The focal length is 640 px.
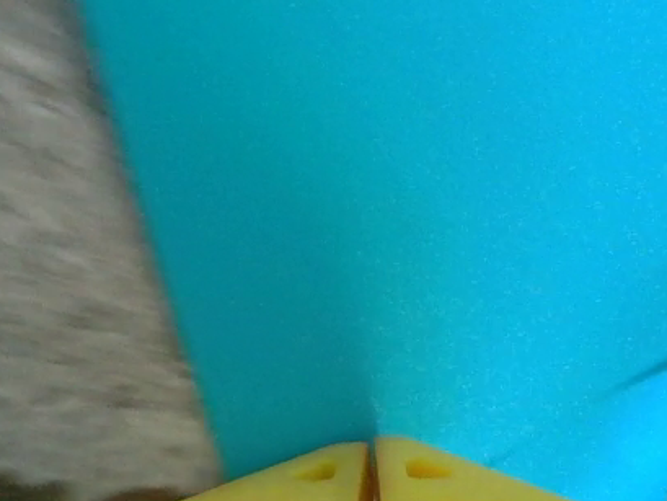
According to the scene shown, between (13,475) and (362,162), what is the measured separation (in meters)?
0.05

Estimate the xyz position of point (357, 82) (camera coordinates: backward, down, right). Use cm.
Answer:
(-7.6, -2.0, 0.3)

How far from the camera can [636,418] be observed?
135 mm

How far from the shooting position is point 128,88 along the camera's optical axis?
0.203 feet

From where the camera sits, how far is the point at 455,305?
9.5cm

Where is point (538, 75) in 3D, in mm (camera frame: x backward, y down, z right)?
(-91, -25, 30)

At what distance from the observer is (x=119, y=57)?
0.199ft

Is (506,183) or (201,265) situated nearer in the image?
(201,265)

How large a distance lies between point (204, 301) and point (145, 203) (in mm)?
13

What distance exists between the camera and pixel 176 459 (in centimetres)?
7.6

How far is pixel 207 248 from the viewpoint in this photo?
71mm

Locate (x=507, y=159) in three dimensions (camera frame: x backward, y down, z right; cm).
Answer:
(-9.2, -1.3, 2.5)

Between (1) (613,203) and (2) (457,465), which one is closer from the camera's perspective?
(2) (457,465)

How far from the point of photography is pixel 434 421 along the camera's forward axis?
0.326 ft

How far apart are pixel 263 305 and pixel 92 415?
0.072ft

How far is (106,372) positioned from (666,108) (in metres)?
0.10

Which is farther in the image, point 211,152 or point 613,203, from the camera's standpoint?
point 613,203

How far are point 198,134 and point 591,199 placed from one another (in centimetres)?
6.9

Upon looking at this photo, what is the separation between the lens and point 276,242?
7.6cm

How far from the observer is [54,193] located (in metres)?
0.06

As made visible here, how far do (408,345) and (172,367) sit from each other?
34 mm
